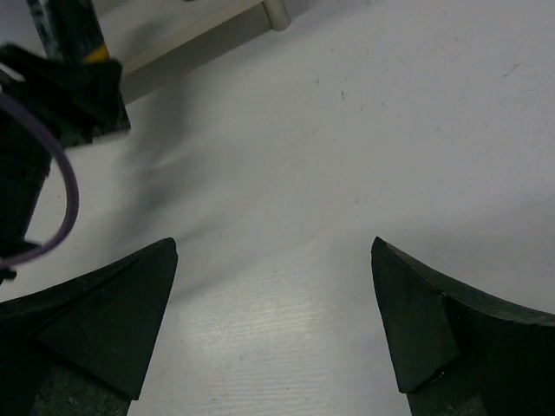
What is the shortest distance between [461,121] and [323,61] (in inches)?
6.48

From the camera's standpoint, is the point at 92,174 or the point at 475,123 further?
the point at 92,174

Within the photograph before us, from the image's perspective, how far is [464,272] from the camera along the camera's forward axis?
0.815 ft

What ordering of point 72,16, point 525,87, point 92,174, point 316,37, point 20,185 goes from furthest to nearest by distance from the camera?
point 92,174 → point 316,37 → point 72,16 → point 525,87 → point 20,185

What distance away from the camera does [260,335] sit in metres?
0.280

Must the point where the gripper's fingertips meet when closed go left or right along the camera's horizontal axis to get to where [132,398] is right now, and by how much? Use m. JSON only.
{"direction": "left", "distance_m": 0.044}

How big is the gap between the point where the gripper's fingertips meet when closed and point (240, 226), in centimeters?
18.3

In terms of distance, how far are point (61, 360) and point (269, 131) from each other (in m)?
0.314

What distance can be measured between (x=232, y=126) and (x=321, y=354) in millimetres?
254

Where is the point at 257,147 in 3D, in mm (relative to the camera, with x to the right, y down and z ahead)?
(-29, -62, 362)

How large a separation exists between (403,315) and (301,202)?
214 millimetres

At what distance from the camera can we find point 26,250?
26.8cm

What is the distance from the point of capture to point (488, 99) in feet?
0.975

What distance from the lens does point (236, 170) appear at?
359 millimetres

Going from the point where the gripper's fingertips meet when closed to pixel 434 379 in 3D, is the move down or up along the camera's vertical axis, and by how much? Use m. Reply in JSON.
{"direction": "down", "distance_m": 0.025}

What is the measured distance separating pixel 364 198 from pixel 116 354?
0.779 ft

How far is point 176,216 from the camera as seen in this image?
361 millimetres

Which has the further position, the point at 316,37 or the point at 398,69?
the point at 316,37

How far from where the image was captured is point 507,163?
10.61 inches

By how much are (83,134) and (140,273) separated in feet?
0.889

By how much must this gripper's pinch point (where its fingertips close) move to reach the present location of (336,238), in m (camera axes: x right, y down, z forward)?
(0.049, 0.009, 0.143)

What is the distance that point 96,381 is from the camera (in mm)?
89

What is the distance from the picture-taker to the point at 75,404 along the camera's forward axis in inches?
3.23

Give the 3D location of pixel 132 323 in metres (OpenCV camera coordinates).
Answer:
(-0.049, 0.037, 0.108)

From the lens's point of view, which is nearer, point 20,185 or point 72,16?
point 20,185

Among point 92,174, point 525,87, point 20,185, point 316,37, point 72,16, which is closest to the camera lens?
point 20,185

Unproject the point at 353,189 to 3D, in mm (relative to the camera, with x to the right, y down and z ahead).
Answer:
(61, -15, 305)
